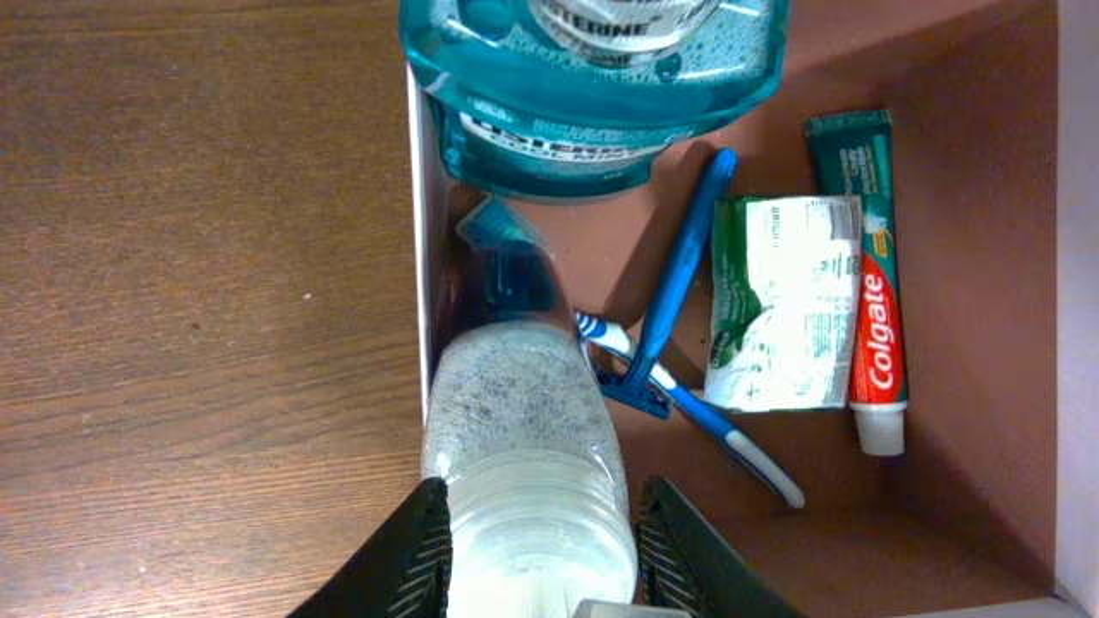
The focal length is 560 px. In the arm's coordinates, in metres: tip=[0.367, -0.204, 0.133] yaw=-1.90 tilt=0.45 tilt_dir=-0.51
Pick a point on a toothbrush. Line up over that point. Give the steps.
Toothbrush: pixel (601, 332)
Spot straight below the gripper: (520, 383)
Error right in the picture ≈ 0.032 m
Error up in the picture ≈ 0.023 m
Picture right, in the arm's axes = (cos(yaw), sin(yaw)) = (cos(-1.90), sin(-1.90)) = (-0.323, -0.946)
Picture up, in the arm's axes = (-sin(yaw), cos(yaw)) = (0.946, -0.323)
Move = error right · picture right + error up · picture up = 0.032 · (-0.323, -0.946) + 0.023 · (0.946, -0.323) = (0.011, -0.038) m
Target = tip + move = (0.367, -0.204) + (0.011, -0.038) = (0.378, -0.242) m
Length of the move = √(0.011² + (-0.038)²) = 0.040 m
Already lined up (within 0.02 m)? 0.040 ≥ 0.02, so no
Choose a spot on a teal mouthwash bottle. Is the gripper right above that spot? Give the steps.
Teal mouthwash bottle: pixel (570, 84)
Spot straight below the gripper: (520, 383)
Error right in the picture ≈ 0.004 m
Error up in the picture ≈ 0.074 m
Picture right, in the arm's axes = (cos(yaw), sin(yaw)) = (cos(-1.90), sin(-1.90)) = (-0.323, -0.946)
Picture up, in the arm's axes = (-sin(yaw), cos(yaw)) = (0.946, -0.323)
Move = error right · picture right + error up · picture up = 0.004 · (-0.323, -0.946) + 0.074 · (0.946, -0.323) = (0.069, -0.028) m
Target = tip + move = (0.367, -0.204) + (0.069, -0.028) = (0.436, -0.232) m
Length of the move = √(0.069² + (-0.028)²) = 0.074 m
Lined up (within 0.02 m)? 0.074 ≥ 0.02, so no
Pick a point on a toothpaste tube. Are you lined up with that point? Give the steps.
Toothpaste tube: pixel (849, 136)
Spot straight below the gripper: (520, 383)
Error right in the picture ≈ 0.137 m
Error up in the picture ≈ 0.106 m
Picture right, in the arm's axes = (cos(yaw), sin(yaw)) = (cos(-1.90), sin(-1.90)) = (-0.323, -0.946)
Picture up, in the arm's axes = (-sin(yaw), cos(yaw)) = (0.946, -0.323)
Move = error right · picture right + error up · picture up = 0.137 · (-0.323, -0.946) + 0.106 · (0.946, -0.323) = (0.056, -0.164) m
Target = tip + move = (0.367, -0.204) + (0.056, -0.164) = (0.423, -0.368) m
Length of the move = √(0.056² + (-0.164)²) = 0.173 m
Lined up (within 0.02 m)? 0.173 ≥ 0.02, so no
